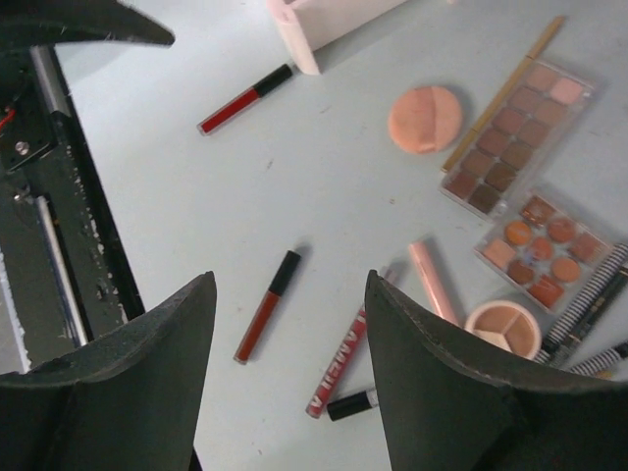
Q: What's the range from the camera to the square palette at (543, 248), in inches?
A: Roughly 12.6 inches
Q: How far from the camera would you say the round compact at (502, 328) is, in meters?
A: Roughly 0.311 meters
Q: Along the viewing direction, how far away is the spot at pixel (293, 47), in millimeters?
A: Roughly 359 millimeters
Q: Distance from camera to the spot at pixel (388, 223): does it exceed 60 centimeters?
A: No
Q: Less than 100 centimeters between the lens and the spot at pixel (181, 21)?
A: Yes
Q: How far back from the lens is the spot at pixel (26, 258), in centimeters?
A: Roughly 43.1 centimeters
